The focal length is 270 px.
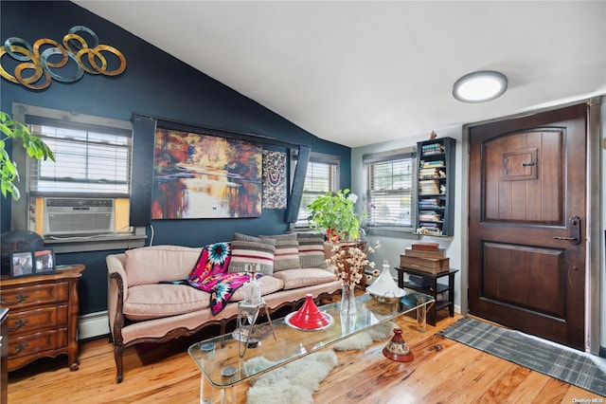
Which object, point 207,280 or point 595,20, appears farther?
point 207,280

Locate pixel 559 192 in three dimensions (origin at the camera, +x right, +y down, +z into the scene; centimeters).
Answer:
(226, -8, 242)

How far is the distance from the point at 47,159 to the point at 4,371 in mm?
1711

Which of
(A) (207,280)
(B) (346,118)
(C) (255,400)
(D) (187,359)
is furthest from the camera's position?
(B) (346,118)

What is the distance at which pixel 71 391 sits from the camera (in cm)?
176

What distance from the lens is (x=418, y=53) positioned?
7.18 feet

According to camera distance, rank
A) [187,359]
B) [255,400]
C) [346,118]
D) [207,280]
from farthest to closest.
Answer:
[346,118] > [207,280] > [187,359] > [255,400]

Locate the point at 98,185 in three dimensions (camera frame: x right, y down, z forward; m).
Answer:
(-1.86, -0.15, 2.49)

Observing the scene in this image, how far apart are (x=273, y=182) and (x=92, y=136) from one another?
1889 mm

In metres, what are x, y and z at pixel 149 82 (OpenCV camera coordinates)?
(-1.52, -1.19, 2.72)

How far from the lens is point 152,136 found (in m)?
2.61

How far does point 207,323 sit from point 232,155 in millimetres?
1802

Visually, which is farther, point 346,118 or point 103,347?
point 346,118

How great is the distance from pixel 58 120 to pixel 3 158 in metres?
0.79

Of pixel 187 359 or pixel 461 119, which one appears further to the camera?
pixel 461 119

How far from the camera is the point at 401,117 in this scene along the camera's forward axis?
3172 millimetres

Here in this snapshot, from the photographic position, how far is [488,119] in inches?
113

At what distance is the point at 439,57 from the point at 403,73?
1.07 feet

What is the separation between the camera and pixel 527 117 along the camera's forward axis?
2.61 meters

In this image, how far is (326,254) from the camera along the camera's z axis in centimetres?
347

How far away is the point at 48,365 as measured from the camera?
79.8 inches

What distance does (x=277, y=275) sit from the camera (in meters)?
2.84

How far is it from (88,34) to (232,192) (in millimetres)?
1896
